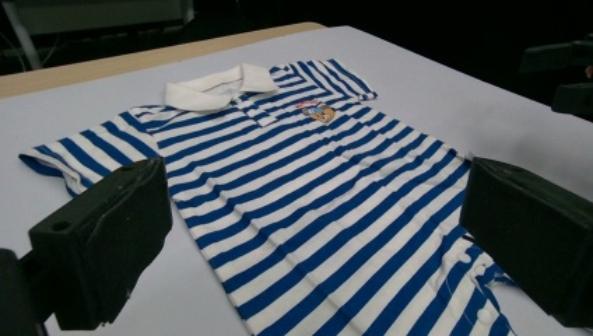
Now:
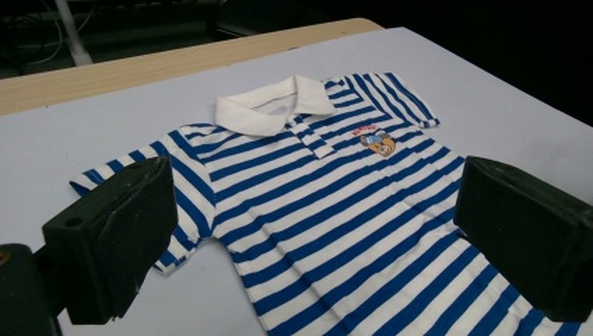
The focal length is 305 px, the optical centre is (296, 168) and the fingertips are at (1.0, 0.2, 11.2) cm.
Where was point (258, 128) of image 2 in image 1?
[205, 105]
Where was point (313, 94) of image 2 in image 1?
[259, 77]
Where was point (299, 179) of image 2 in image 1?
[244, 144]
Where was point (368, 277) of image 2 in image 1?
[305, 213]
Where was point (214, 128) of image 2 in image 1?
[163, 107]
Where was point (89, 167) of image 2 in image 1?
[39, 143]
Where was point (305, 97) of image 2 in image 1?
[250, 79]
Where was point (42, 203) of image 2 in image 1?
out of view
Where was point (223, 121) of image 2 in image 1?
[171, 101]
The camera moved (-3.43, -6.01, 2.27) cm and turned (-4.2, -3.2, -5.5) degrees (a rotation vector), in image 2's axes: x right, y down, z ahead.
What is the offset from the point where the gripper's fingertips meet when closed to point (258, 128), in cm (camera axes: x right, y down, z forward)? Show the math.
Match in image 1: (205, 105)
Lens distortion: small
Without the rotation = (205, 105) rotated by (4.2, 3.2, 5.5) degrees = (229, 75)
Shift in y = 75 − 128 = -53 px
Pixels from centre = 75 − 168 = -93 px
Depth = (focal length × move down − pixels from centre × move ahead) / shift = (305 × (-6.01) − (-93) × 2.27) / (-53) = (-1833.05 − (-211.11)) / (-53) = -1621.94 / (-53) = 30.6 cm
Right of the camera = (x − centre x) × depth / focal length = (258 − 296) × 30.6 / 305 = -3.8 cm
Down from the camera = (y − centre y) × depth / focal length = (128 − 168) × 30.6 / 305 = -4.0 cm
From the fingertips = (right, down, depth) − fingertips = (-3.8, -4.0, 30.6) − (1.0, 0.2, 11.2) = (-4.8, -4.2, 19.4) cm
Would closing now pinch that exact spot? no
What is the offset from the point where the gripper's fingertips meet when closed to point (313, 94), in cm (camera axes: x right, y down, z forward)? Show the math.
Match in image 1: (259, 77)
Lens distortion: small
Without the rotation = (259, 77) rotated by (4.2, 3.2, 5.5) degrees = (286, 50)
Shift in y = 50 − 94 = -44 px
Pixels from centre = 50 − 168 = -118 px
Depth = (focal length × move down − pixels from centre × move ahead) / shift = (305 × (-6.01) − (-118) × 2.27) / (-44) = (-1833.05 − (-267.86)) / (-44) = -1565.19 / (-44) = 35.6 cm
Right of the camera = (x − centre x) × depth / focal length = (313 − 296) × 35.6 / 305 = 2.0 cm
Down from the camera = (y − centre y) × depth / focal length = (94 − 168) × 35.6 / 305 = -8.6 cm
From the fingertips = (right, down, depth) − fingertips = (2.0, -8.6, 35.6) − (1.0, 0.2, 11.2) = (1.0, -8.8, 24.4) cm
Would closing now pinch that exact spot? no
